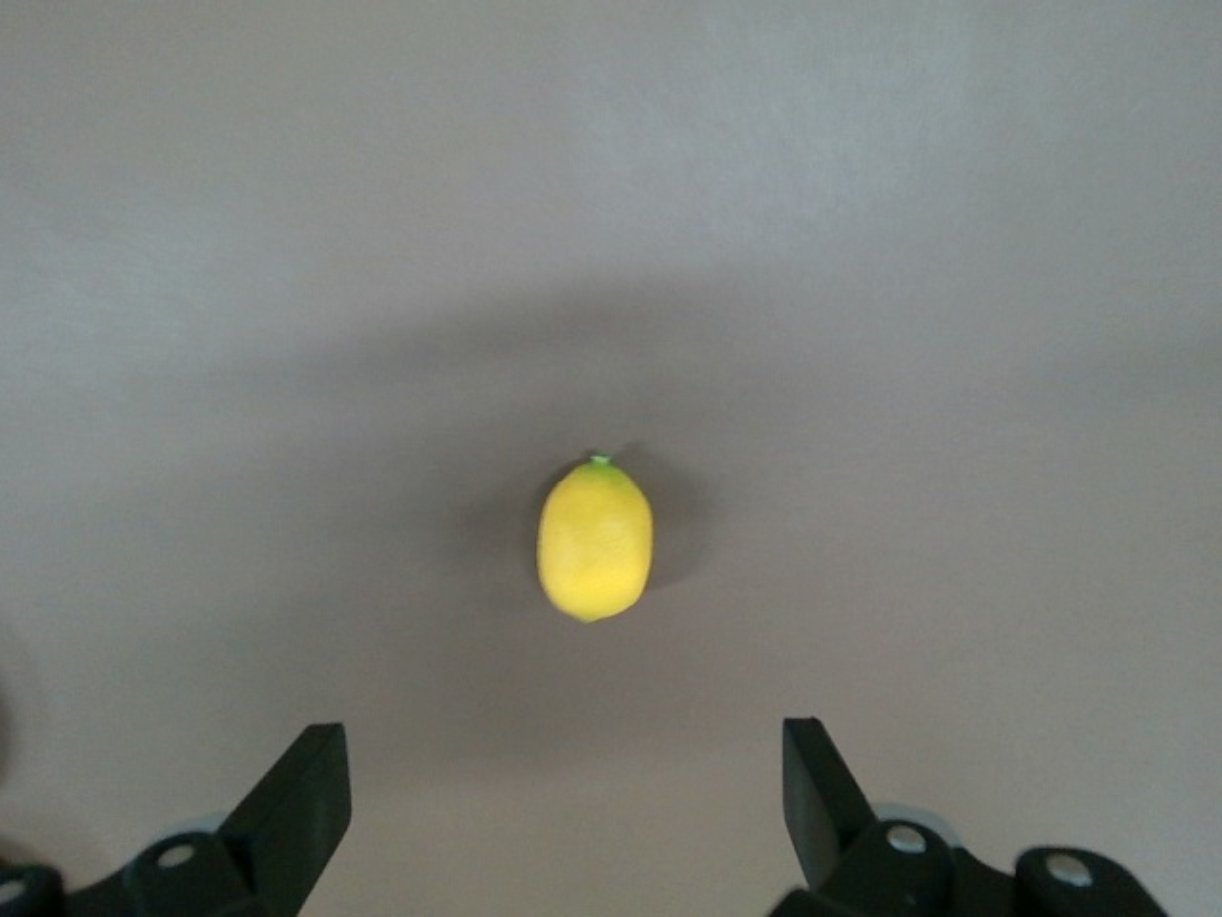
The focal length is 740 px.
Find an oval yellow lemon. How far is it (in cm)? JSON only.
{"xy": [596, 526], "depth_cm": 39.3}
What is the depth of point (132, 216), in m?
0.416
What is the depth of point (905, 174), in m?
0.382
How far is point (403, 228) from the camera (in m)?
0.407
